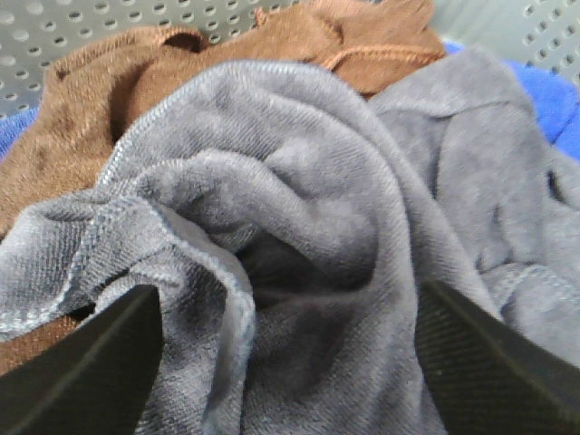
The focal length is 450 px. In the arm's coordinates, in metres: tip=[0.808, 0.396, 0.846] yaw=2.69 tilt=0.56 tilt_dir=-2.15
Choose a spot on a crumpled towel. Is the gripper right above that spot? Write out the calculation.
Crumpled towel: pixel (299, 227)
Spot straight below the gripper: (278, 308)
Error right in the image ≈ 0.007 m
Error up in the image ≈ 0.028 m
Image right, in the arm's axes = (cos(yaw), sin(yaw)) = (cos(2.69), sin(2.69)) = (-0.900, 0.436)
Image up, in the arm's axes = (-sin(yaw), cos(yaw)) = (-0.436, -0.900)
Move = error right × image right + error up × image up = 0.007 × (-0.900, 0.436) + 0.028 × (-0.436, -0.900) = (-0.019, -0.022) m
Target = tip + move = (0.808, 0.396) + (-0.019, -0.022) = (0.789, 0.374) m
Length of the move = √((-0.019)² + (-0.022)²) = 0.029 m
Lined up (within 0.02 m)? 0.029 ≥ 0.02, so no
